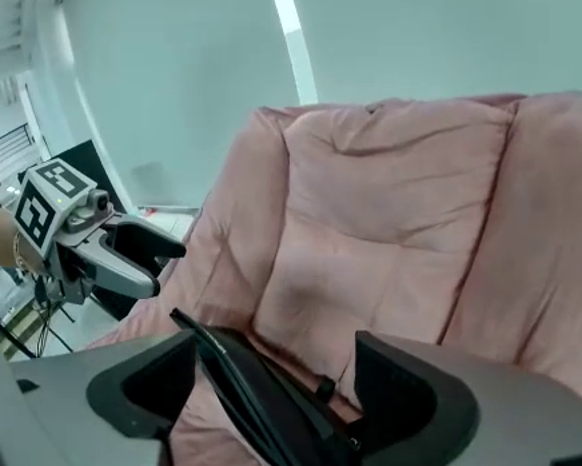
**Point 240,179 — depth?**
40.8 centimetres

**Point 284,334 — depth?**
40.3 centimetres

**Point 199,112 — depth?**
68.2 centimetres

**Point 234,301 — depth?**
42.4 centimetres

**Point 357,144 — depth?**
29.4 centimetres

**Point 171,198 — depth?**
112.5 centimetres

